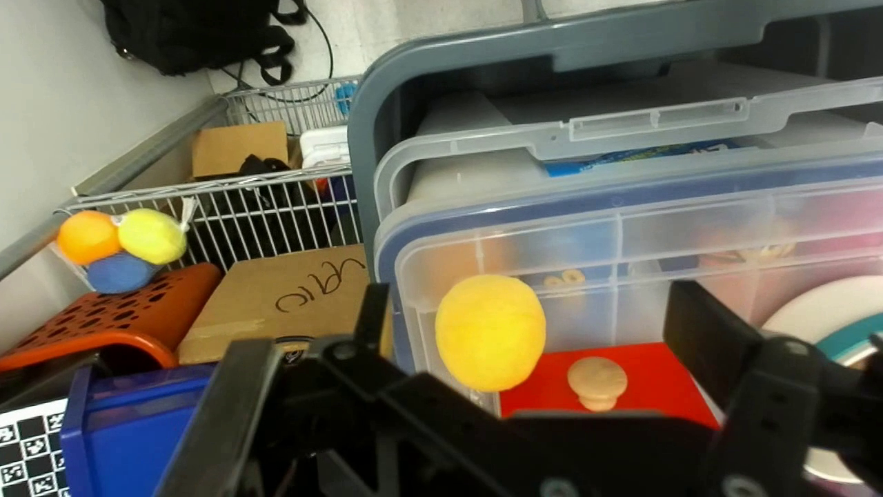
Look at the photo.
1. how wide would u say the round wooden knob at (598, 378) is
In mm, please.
35 mm
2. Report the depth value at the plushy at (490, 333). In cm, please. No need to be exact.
28 cm
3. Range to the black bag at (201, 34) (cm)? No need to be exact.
98 cm
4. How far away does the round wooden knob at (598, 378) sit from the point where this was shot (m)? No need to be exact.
0.30 m
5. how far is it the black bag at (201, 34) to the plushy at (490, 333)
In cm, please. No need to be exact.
97 cm
